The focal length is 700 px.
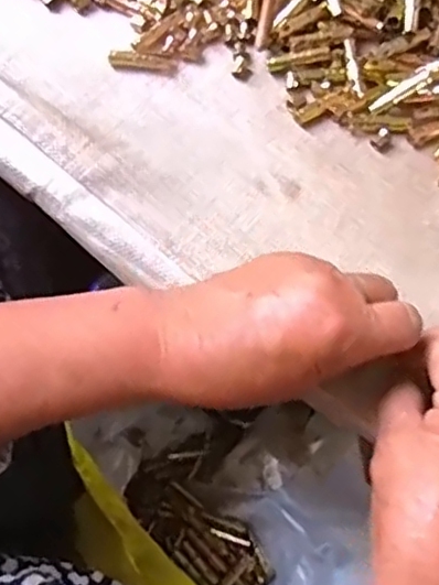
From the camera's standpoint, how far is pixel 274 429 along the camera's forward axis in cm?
65.4

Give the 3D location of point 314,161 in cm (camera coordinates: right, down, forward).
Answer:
(5.8, -7.9, 41.5)

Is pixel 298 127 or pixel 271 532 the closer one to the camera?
pixel 298 127

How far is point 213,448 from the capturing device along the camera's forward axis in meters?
0.659

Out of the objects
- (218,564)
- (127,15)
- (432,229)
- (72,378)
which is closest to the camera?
(72,378)

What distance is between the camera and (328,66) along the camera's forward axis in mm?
429

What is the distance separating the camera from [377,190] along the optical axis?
1.349ft

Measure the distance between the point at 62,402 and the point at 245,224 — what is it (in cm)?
15.0

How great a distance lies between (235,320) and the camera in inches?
12.35

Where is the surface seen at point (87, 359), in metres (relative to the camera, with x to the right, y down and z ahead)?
(-0.056, 0.028, 0.305)

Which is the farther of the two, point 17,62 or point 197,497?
point 197,497

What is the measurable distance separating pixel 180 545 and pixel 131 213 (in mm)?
349

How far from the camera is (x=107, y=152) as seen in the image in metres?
0.407

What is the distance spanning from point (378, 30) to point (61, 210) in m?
0.226

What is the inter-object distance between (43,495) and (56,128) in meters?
0.449

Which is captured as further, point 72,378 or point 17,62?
point 17,62

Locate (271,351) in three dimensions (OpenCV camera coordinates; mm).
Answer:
(23, 26, 309)

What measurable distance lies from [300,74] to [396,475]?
0.816 ft

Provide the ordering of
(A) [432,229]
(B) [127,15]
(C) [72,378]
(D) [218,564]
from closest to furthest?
1. (C) [72,378]
2. (A) [432,229]
3. (B) [127,15]
4. (D) [218,564]

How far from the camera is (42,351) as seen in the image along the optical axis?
0.305m

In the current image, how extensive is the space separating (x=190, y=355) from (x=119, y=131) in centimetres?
17.0

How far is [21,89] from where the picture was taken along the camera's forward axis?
1.385 feet

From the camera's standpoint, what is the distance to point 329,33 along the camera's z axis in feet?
1.410
